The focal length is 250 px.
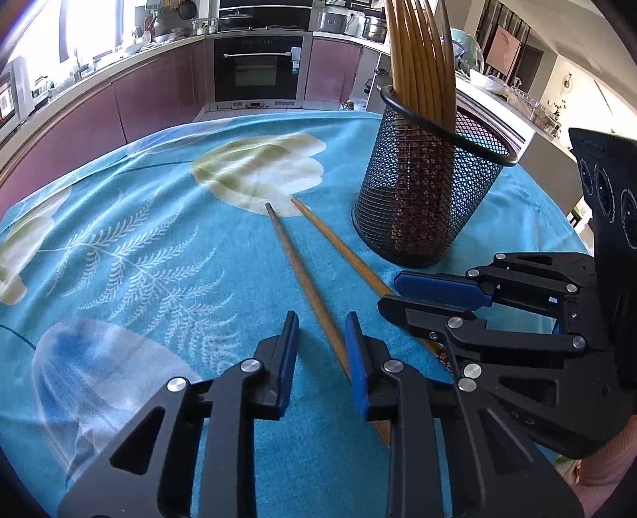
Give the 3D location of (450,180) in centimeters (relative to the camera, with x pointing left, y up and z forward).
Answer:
(-6.7, 4.0, 10.8)

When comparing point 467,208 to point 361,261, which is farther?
point 361,261

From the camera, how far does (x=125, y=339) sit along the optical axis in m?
0.103

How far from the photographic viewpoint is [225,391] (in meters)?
0.064

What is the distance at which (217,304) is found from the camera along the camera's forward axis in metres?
0.128

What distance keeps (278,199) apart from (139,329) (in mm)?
133

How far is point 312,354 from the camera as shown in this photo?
0.120 m

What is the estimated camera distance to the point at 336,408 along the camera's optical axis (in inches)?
4.11

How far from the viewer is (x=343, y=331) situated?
0.129 m

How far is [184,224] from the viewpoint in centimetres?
15.5

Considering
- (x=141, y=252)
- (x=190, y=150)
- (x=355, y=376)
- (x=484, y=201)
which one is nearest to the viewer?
(x=355, y=376)

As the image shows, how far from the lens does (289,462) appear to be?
0.280 ft

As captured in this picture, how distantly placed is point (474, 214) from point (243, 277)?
22.2 centimetres

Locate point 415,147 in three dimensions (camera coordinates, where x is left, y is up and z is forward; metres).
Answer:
(-0.048, 0.055, 0.106)

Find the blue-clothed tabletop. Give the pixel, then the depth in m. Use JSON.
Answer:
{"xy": [158, 239], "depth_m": 0.144}

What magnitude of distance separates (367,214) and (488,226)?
14.6 cm

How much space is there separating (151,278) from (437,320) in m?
0.163

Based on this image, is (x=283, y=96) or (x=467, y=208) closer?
(x=467, y=208)
